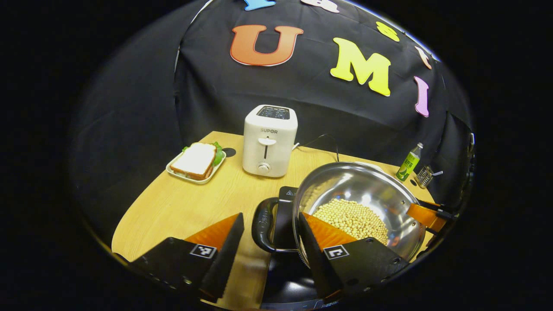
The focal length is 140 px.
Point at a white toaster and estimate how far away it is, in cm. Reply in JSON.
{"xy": [271, 120], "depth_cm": 31.8}
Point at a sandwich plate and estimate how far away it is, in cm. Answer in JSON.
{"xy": [200, 182], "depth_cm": 34.2}
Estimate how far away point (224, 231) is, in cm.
10.3
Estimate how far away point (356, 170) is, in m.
0.23
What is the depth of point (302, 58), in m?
0.42
